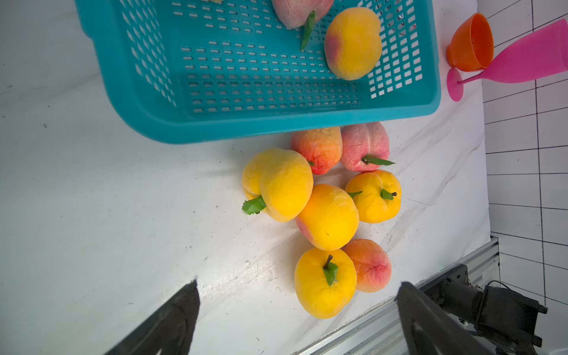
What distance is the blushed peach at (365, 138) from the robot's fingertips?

0.213 meters

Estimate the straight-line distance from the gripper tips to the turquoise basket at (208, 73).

0.233 meters

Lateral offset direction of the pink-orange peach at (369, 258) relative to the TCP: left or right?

right

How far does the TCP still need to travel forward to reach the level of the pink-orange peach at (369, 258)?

0.132 meters

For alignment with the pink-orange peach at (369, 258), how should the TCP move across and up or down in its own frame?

0.105 meters right, then 0.124 meters down

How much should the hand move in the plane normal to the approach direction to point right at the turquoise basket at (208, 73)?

0.096 meters left, then 0.085 meters up

